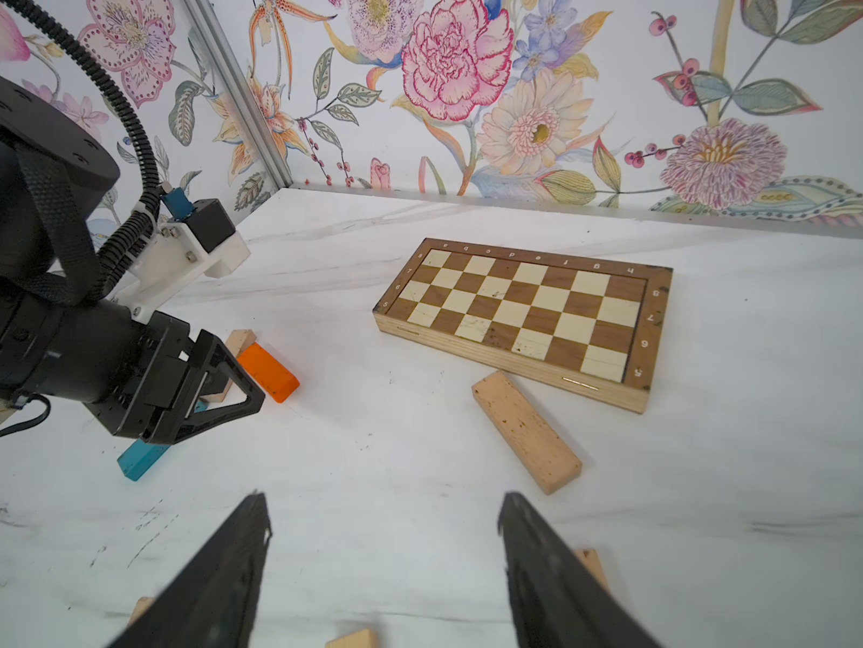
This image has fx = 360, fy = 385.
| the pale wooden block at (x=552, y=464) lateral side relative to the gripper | right |
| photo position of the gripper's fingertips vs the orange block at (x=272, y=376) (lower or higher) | lower |
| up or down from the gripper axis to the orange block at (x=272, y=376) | down |
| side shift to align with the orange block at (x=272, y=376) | 11.8 centimeters left |
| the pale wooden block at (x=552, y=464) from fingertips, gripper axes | 11.6 centimeters right / 10.9 centimeters down / 11.5 centimeters forward |
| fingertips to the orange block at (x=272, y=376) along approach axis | 25.3 centimeters |
